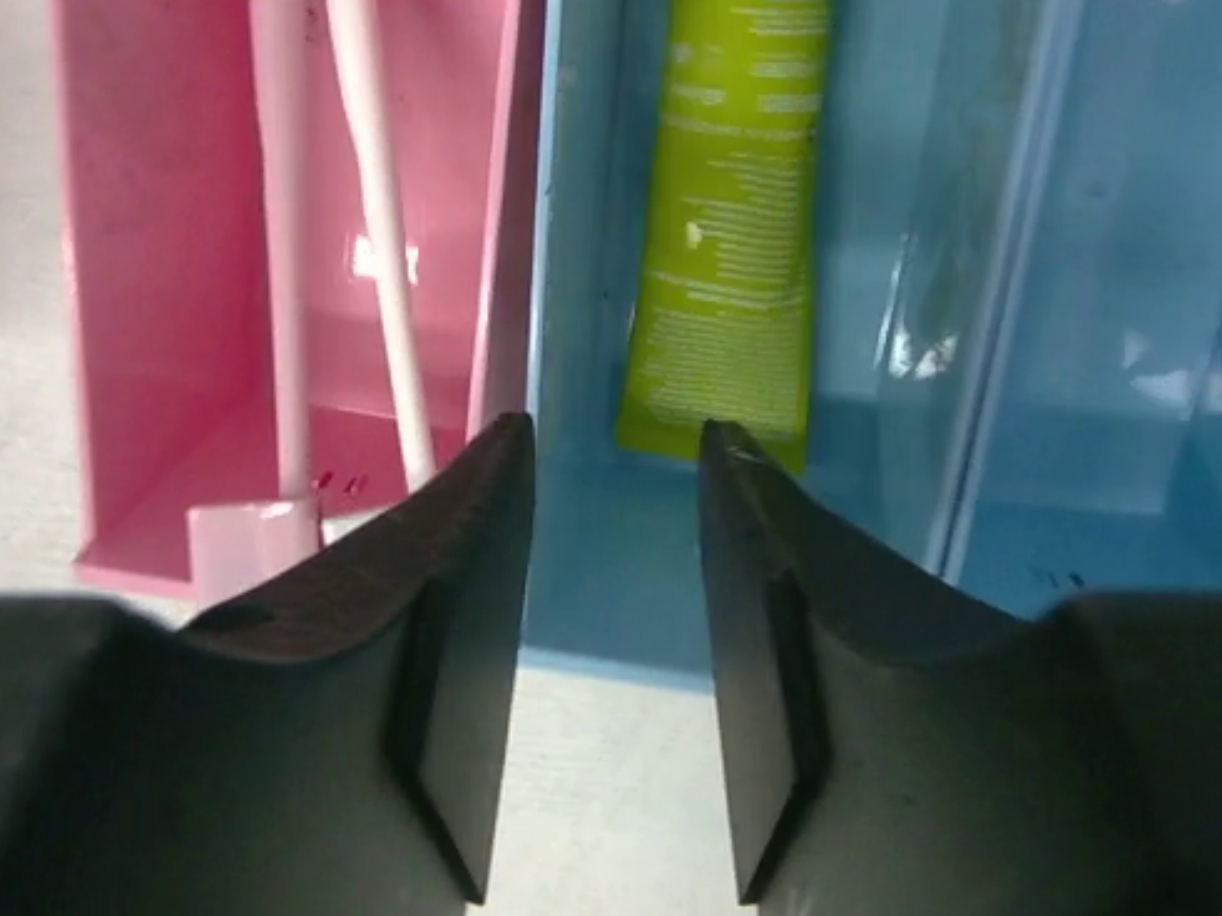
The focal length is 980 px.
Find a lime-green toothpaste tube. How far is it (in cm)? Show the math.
Location: (722, 327)
Opposite edges: (662, 94), (819, 107)
Span in pixels = √((819 − 662)² + (107 − 94)²) = 158 px
True span ≈ 3.3 cm
Distance from the camera = focal length × true span / span in pixels = 980 × 3.3 / 158 = 20.5 cm
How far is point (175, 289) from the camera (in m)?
0.197
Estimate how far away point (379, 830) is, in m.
0.068
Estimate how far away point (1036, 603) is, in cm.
22.3
